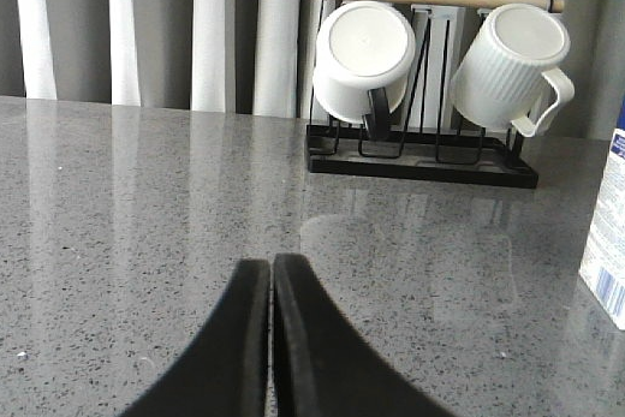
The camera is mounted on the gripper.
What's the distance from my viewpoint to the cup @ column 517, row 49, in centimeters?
51.4 cm
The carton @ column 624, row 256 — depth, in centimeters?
35.7 cm
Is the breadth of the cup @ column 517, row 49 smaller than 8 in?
Yes
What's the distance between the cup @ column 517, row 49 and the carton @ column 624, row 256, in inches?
8.6 in
